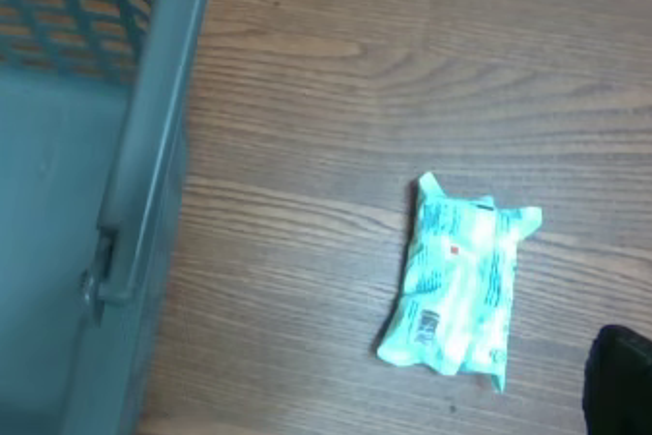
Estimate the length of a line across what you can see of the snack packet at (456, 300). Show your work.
Physical span ~ 11.6 cm
Opposite edges: (440, 371), (481, 200)
Apparent span = sqrt((481 - 440)**2 + (371 - 200)**2) = 176 px
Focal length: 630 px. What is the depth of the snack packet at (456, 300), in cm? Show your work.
Depth = focal length * physical span / apparent span = 630 * 11.6 / 176 = 41.5 cm
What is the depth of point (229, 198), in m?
0.46
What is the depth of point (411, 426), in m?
0.41
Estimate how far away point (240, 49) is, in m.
0.49
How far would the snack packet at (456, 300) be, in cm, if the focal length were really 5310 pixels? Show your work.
Depth = focal length * physical span / apparent span = 5310 * 11.6 / 176 = 350.0 cm
